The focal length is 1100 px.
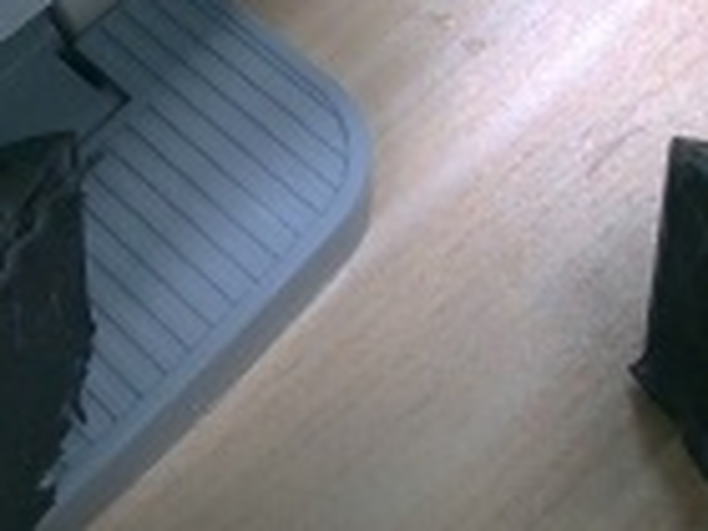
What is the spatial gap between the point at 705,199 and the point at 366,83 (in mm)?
54

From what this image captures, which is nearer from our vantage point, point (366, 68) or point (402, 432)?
point (402, 432)

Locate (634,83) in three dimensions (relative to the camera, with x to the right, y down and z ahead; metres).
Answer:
(0.032, -0.021, 0.126)

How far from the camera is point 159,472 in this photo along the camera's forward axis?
114 millimetres

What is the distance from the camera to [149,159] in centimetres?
11.9

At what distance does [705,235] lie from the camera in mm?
87

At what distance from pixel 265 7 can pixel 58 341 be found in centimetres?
6.6

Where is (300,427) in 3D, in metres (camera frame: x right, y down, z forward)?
(-0.006, 0.016, 0.114)

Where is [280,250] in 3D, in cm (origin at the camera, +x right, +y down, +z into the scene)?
(-0.8, -0.2, 11.4)

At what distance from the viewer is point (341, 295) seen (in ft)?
0.393

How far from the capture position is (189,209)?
116 mm

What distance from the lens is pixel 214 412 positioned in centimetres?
11.5

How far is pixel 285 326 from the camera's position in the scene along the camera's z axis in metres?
0.118

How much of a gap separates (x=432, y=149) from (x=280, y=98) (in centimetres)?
1.9

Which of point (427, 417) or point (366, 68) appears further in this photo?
point (366, 68)

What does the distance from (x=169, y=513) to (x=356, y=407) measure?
22 mm

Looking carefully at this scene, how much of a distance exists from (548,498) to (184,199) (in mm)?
48

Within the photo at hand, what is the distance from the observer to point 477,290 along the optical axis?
11.8 cm

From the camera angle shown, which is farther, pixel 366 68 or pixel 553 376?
pixel 366 68

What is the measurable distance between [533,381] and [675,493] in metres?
0.017

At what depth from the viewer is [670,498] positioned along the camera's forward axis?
0.106 metres
